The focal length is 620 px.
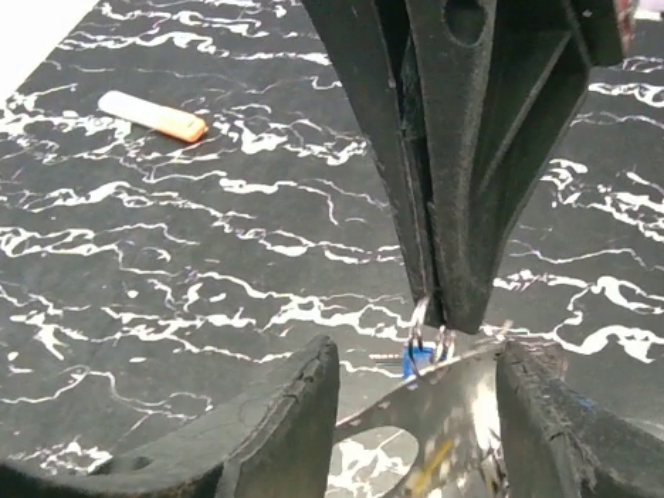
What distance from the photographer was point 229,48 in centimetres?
66.5

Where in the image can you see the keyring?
(458, 403)

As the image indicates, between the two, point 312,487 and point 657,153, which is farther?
point 657,153

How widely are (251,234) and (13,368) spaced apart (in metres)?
0.190

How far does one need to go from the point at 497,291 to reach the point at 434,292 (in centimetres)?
28.3

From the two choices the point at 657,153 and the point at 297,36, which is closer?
the point at 657,153

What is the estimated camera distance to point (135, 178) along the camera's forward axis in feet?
1.854

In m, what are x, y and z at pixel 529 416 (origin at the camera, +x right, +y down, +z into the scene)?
(0.032, 0.027, 0.095)

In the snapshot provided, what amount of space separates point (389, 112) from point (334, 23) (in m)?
0.022

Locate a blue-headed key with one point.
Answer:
[413,359]

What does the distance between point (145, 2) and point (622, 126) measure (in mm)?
553

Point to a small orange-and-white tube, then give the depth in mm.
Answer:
[153, 115], 599 mm

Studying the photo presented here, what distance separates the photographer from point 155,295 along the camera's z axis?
1.574 ft

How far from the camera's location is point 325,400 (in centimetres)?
12.9

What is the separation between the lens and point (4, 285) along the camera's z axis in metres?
0.514

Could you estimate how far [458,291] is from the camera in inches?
5.97

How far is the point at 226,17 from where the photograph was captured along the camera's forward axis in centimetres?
70.3

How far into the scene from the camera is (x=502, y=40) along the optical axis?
150 mm

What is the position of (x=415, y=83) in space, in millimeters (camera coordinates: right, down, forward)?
(19, -37, 136)
